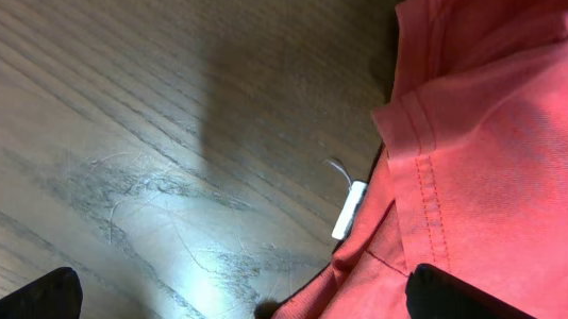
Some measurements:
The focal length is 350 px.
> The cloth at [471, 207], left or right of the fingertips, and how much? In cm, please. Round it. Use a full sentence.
Seen from the wrist camera, the cloth at [471, 207] is offset from the fingertips by 10 centimetres right.
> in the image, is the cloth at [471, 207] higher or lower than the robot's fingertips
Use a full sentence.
In the image, the cloth at [471, 207] appears higher than the robot's fingertips.
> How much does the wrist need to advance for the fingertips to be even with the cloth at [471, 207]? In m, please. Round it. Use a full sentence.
Only counting the approach direction, the cloth at [471, 207] is forward of the fingertip plane by 0.05 metres.
